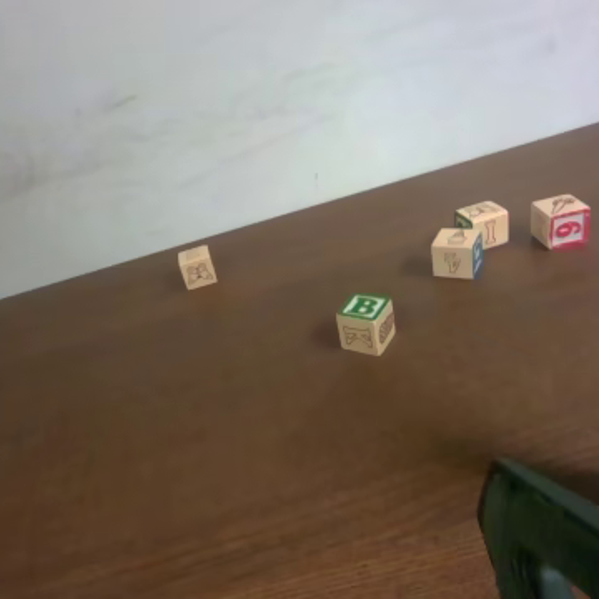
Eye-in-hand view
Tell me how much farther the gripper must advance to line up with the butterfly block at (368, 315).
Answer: 258 mm in the pointing direction.
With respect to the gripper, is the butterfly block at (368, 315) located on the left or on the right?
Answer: Looks like right.
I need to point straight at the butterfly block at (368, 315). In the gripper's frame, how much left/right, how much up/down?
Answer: It's 103 mm to the right and 100 mm down in the gripper's frame.
